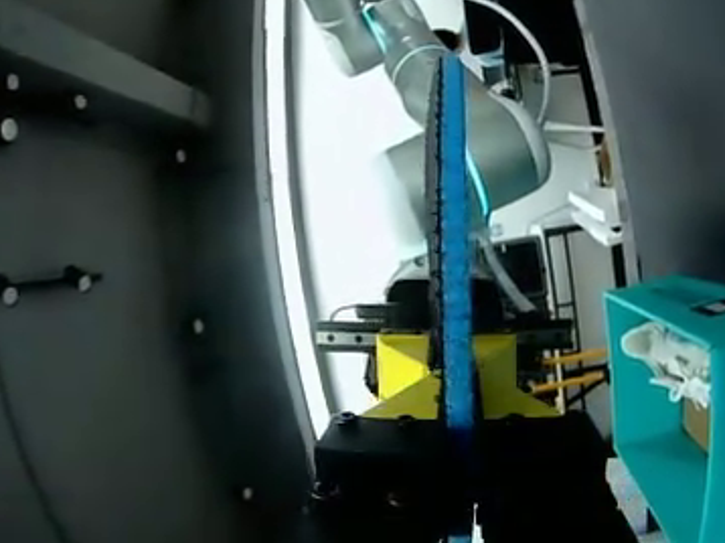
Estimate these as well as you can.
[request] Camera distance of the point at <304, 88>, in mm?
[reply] 3335
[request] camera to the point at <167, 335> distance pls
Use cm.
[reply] 283.9
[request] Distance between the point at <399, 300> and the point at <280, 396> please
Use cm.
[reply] 331.2
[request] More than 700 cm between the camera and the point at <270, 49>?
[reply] No
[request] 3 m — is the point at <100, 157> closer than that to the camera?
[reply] Yes
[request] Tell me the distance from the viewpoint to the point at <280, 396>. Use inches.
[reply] 130.6
